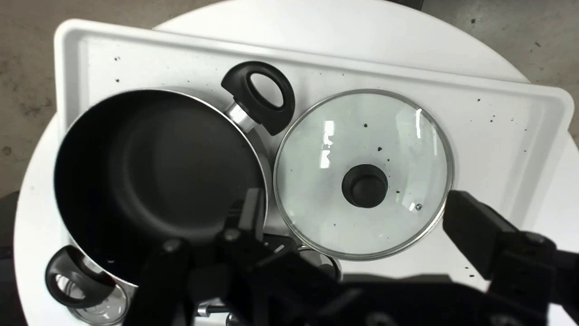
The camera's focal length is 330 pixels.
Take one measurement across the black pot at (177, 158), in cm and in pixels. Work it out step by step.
Physical span ≈ 32.8 cm
Opposite edges: (63, 221), (294, 105)
Span in the image = sqrt((294 - 63)^2 + (221 - 105)^2) = 258 px
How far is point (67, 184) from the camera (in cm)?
42.6
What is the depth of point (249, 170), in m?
0.484
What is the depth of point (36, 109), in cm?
133.8
